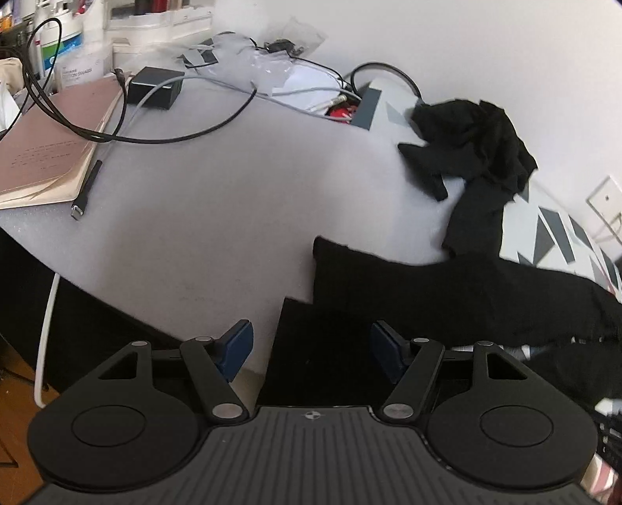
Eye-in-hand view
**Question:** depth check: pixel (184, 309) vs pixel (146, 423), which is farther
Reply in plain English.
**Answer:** Probably pixel (184, 309).

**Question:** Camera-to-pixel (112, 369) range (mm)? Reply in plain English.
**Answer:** It's 70 millimeters away.

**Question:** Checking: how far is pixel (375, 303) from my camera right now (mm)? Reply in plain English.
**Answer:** The depth is 208 millimeters.

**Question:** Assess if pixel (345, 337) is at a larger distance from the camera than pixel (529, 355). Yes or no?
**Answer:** no

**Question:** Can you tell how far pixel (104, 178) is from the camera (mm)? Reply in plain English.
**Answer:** The camera is 202 millimeters from pixel (104, 178).

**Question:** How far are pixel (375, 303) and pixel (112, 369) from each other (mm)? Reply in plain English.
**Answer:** Around 176 millimeters.

